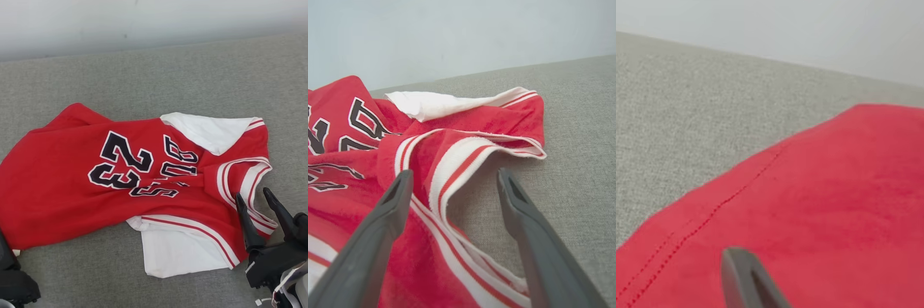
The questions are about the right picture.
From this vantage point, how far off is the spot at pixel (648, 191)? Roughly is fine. 20 cm.
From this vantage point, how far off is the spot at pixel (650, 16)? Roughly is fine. 53 cm.
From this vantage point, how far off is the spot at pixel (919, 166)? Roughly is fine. 22 cm.
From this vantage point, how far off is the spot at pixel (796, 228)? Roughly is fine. 19 cm.
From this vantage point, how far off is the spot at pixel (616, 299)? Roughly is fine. 15 cm.
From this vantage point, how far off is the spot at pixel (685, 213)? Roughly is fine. 19 cm.
